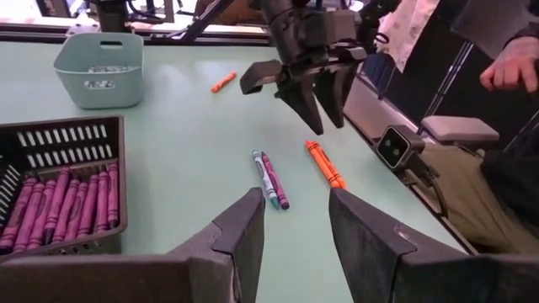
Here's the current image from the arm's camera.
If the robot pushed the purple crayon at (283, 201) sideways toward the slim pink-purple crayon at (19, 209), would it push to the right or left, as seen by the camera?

left

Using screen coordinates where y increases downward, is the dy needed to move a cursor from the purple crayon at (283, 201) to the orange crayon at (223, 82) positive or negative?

negative

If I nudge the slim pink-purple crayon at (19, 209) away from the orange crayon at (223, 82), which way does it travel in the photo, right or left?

left

